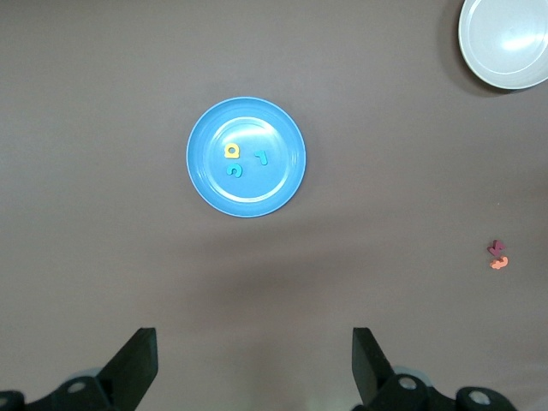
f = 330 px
Pixel (x=93, y=178) is how far from the camera? No need to be exact.
Approximately 570 millimeters.
How far is pixel (x=247, y=26) from me, looking through this camera? No need to be exact.
Approximately 534 millimeters.
How far away from the viewer does pixel (x=173, y=56) sit? No need to be exact.
Approximately 538 millimeters.
What is the depth value of pixel (x=512, y=124)? No need to be exact.
Approximately 575 millimeters.
From the camera, how far is pixel (x=26, y=34)? No need to be exact.
Approximately 527 millimeters.
Estimate depth: pixel (x=217, y=177). No need to be exact.
Approximately 567 millimeters.
